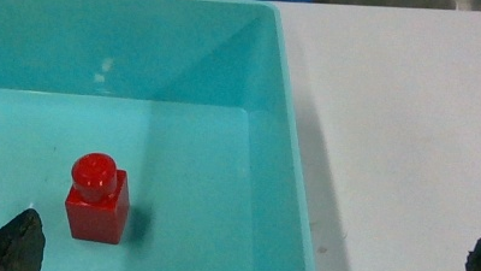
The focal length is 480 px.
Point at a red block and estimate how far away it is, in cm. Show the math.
Location: (99, 199)
Edge pixels: (69, 192), (128, 203)
Apparent size = √((128 − 69)² + (203 − 192)²) = 60 px
Actual size ≈ 3.9 cm
Depth = focal length × actual size ÷ apparent size = 480 × 3.9 ÷ 60 = 31.2 cm
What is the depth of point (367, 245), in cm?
31.3
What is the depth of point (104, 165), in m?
0.286
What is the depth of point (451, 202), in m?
0.354
